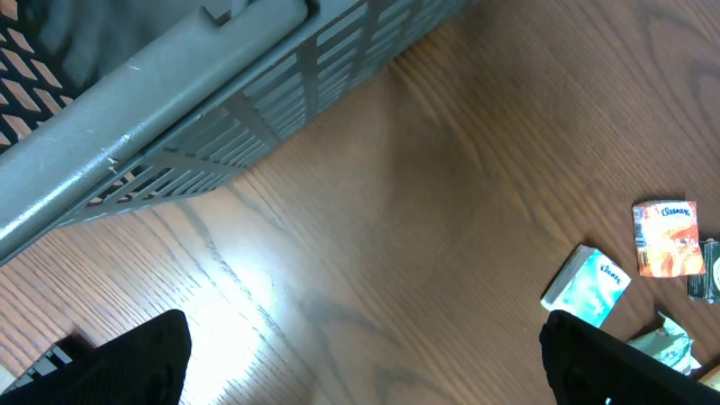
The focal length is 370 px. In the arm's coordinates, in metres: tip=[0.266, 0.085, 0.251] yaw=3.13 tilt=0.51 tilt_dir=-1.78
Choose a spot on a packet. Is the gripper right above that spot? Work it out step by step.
Packet: pixel (666, 343)
Spot straight below the gripper: (331, 249)
Error right in the picture ~ 0.329 m
Error up in the picture ~ -0.090 m
Picture right, in the arm's axes = (cos(yaw), sin(yaw)) = (cos(3.13), sin(3.13)) = (-1.000, 0.012)
Picture up, in the arm's axes = (-sin(yaw), cos(yaw)) = (-0.012, -1.000)
Move = error right * picture right + error up * picture up = 0.329 * (-1.000, 0.012) + (-0.090) * (-0.012, -1.000) = (-0.328, 0.094) m
New position = tip + move = (0.266, 0.085) + (-0.328, 0.094) = (-0.062, 0.179) m
Distance to move = sqrt((-0.328)**2 + 0.094**2) = 0.341 m
Lined up (within 0.02 m)? 0.341 >= 0.02, so no
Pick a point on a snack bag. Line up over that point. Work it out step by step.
Snack bag: pixel (666, 218)
Spot straight below the gripper: (331, 249)
Error right in the picture ~ 0.325 m
Error up in the picture ~ 0.033 m
Picture right, in the arm's axes = (cos(yaw), sin(yaw)) = (cos(3.13), sin(3.13)) = (-1.000, 0.012)
Picture up, in the arm's axes = (-sin(yaw), cos(yaw)) = (-0.012, -1.000)
Move = error right * picture right + error up * picture up = 0.325 * (-1.000, 0.012) + 0.033 * (-0.012, -1.000) = (-0.325, -0.029) m
New position = tip + move = (0.266, 0.085) + (-0.325, -0.029) = (-0.059, 0.056) m
Distance to move = sqrt((-0.325)**2 + (-0.029)**2) = 0.326 m
Lined up already (within 0.02 m)? 0.326 >= 0.02, so no
